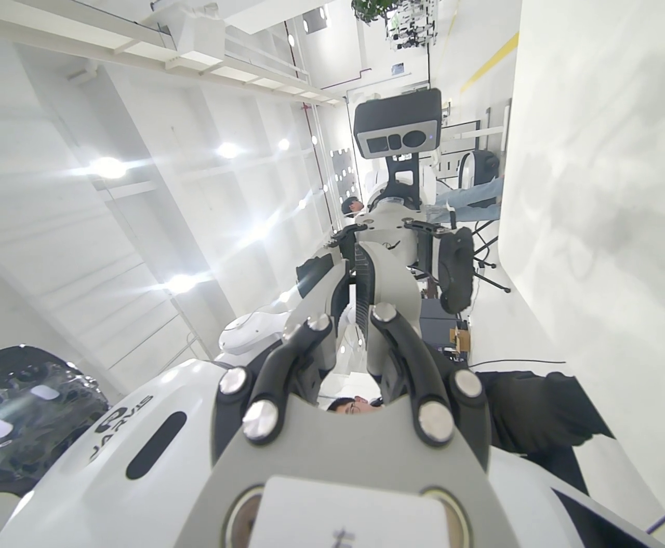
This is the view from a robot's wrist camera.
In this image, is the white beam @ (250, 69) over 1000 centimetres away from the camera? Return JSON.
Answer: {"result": false}
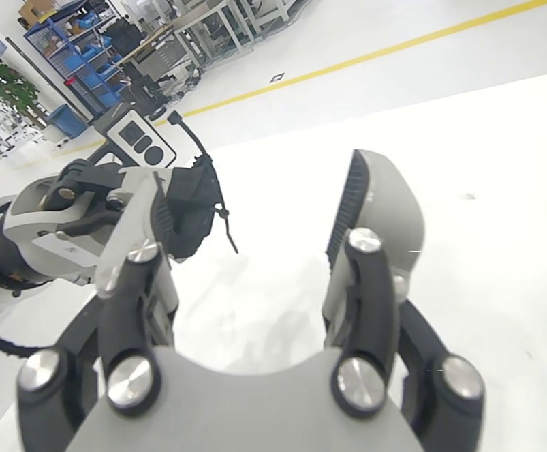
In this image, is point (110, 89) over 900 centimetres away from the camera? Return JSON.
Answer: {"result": false}
